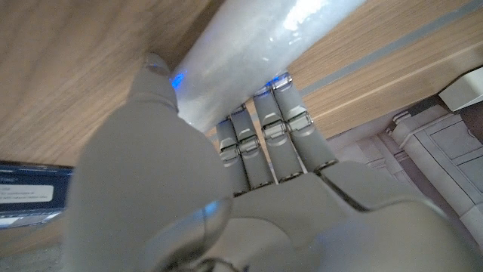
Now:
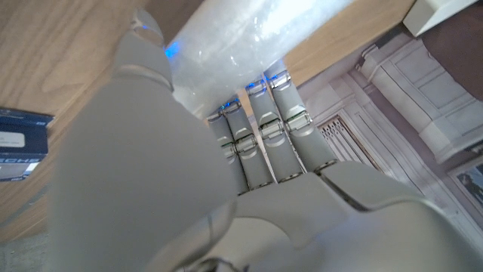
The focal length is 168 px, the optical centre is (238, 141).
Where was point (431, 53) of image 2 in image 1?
[471, 131]
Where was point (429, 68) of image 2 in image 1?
[470, 146]
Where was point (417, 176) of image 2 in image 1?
out of view
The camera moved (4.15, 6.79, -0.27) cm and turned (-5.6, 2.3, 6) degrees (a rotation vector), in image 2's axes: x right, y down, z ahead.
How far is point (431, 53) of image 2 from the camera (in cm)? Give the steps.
In image 1: (471, 131)
Lens distortion: small, but non-square pixels can throw off triangulation
Depth ≈ 35.1 cm
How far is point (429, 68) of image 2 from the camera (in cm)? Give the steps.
In image 1: (470, 146)
Lens distortion: small, but non-square pixels can throw off triangulation
Depth ≈ 35.0 cm
